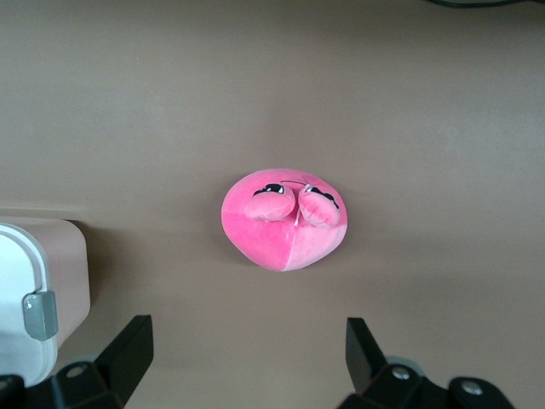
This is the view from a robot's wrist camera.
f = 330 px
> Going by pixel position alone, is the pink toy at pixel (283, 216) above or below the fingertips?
Above
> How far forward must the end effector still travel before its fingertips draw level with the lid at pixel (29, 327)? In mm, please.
About 255 millimetres
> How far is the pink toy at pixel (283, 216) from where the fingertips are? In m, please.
About 0.216 metres
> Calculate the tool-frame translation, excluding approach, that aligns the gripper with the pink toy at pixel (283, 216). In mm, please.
22 millimetres right and 23 millimetres up
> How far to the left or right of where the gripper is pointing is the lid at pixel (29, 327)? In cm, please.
30.9 centimetres left
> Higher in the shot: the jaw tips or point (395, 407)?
The jaw tips
